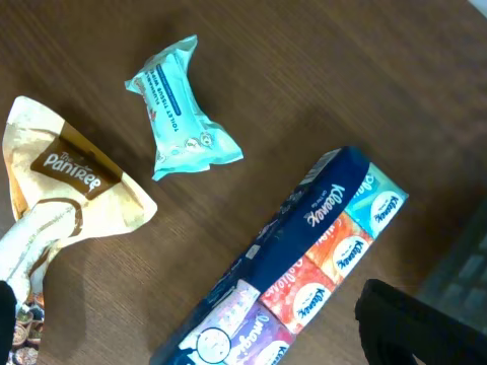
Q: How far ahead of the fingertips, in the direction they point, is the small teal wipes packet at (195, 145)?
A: 19.7cm
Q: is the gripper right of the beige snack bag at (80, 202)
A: yes
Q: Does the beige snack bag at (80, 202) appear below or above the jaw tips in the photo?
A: above
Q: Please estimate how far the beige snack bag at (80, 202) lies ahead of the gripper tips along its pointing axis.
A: 16.5cm
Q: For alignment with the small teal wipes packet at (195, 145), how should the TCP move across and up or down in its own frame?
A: left by 0.3cm / down by 2.3cm
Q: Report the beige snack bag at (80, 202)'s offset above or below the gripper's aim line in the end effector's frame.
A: down by 6.1cm
